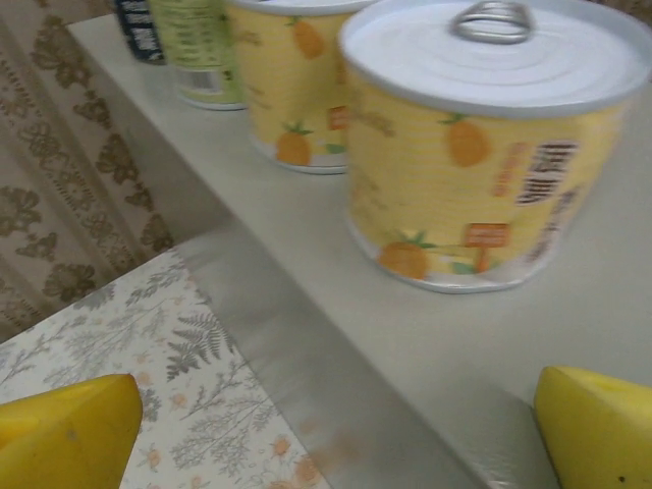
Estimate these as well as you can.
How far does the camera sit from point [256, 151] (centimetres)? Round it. 18cm
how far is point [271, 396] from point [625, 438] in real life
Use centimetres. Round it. 40cm
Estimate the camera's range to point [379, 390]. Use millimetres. 111mm
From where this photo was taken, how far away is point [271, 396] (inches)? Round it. 17in
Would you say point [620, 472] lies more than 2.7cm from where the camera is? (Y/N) Y
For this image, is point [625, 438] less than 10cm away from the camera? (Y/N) Y
